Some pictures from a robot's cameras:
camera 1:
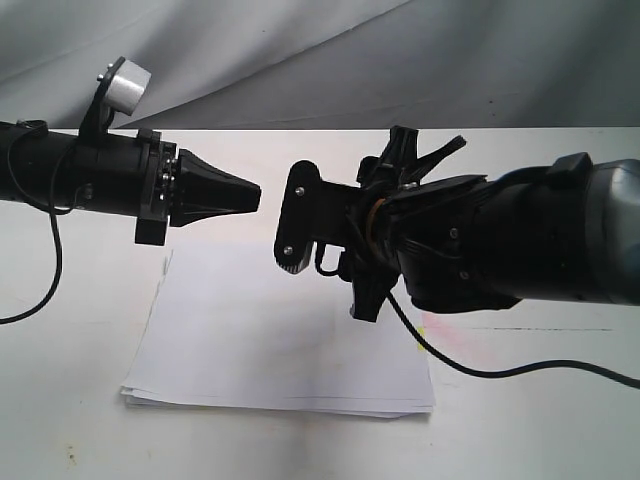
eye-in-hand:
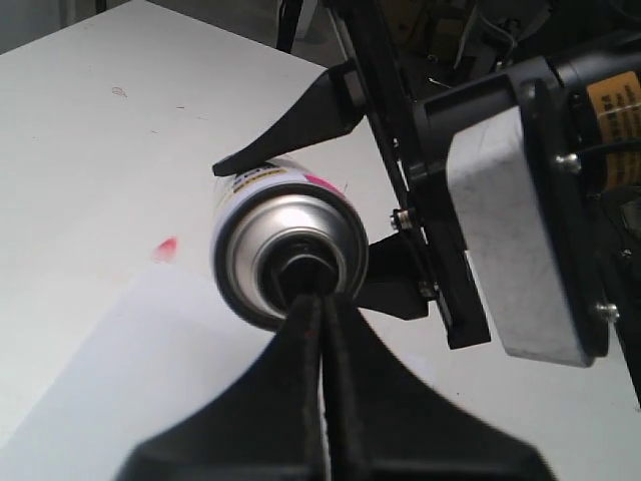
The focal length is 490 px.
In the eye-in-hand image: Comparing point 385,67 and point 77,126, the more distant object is point 77,126.
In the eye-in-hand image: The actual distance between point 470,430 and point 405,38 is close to 3477 mm.
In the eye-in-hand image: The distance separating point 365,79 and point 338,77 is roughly 17 mm.
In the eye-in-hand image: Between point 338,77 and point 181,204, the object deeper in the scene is point 181,204.
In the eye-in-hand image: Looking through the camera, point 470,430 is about 62 mm away.
